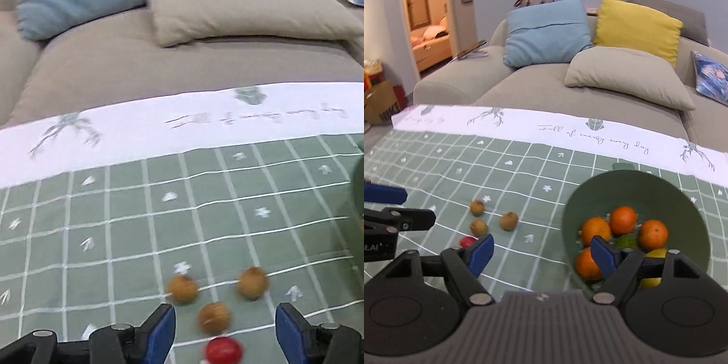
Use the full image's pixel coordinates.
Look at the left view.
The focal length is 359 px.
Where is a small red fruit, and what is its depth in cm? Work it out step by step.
Pixel: (224, 352)
Edge pixels: (204, 353), (243, 353)
Span in pixels = 243 - 204 = 39 px
Actual span ≈ 3.1 cm
Depth = focal length × actual span / span in pixels = 359 × 3.1 / 39 = 28.5 cm
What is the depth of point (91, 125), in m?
0.494
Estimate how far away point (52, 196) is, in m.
0.401
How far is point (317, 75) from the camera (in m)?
0.602
